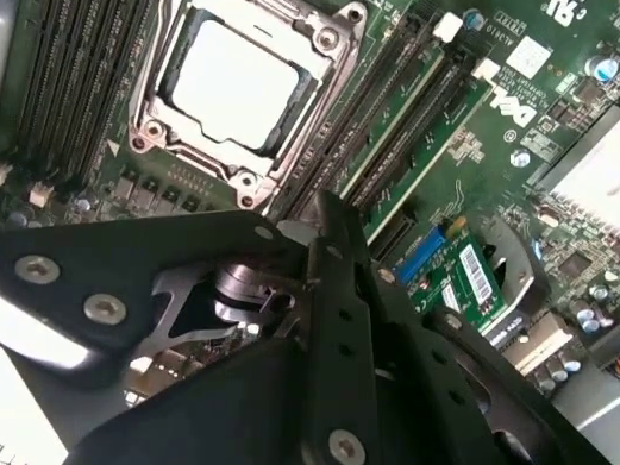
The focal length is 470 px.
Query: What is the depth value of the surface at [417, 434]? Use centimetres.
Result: 8.2 cm or so.
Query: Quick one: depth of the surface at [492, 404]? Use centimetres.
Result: About 10.7 cm.
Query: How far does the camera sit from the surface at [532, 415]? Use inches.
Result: Roughly 3.9 in from the viewpoint.
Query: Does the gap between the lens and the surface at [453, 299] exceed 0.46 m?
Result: nope
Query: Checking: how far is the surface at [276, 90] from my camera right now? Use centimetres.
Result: Depth: 19.3 cm.
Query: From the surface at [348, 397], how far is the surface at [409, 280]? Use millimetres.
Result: That's roughly 162 mm.
